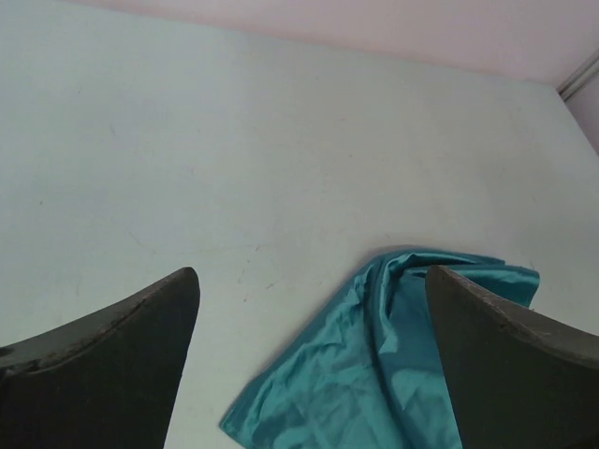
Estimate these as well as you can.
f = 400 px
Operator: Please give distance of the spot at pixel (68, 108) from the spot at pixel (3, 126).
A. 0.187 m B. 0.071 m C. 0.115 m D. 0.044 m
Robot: B
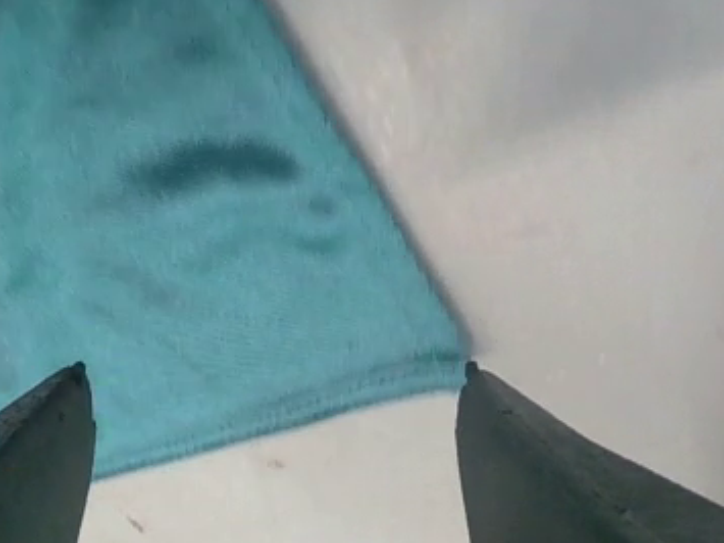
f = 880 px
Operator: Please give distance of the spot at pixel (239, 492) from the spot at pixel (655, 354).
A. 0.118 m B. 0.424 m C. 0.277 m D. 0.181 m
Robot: A
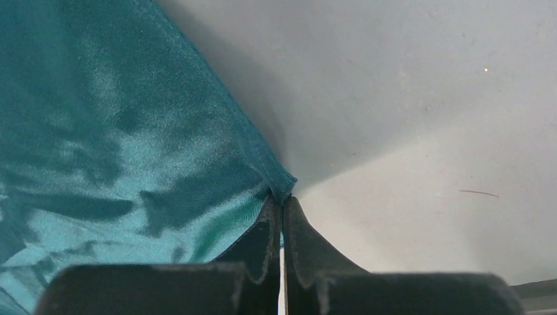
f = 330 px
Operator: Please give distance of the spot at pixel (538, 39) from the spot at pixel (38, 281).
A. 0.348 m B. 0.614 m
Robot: A
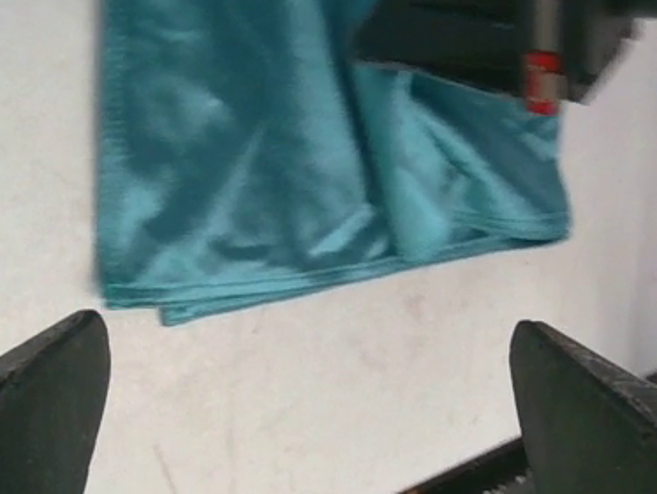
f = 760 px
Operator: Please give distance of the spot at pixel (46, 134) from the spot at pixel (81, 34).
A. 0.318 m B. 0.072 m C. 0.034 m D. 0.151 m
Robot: C
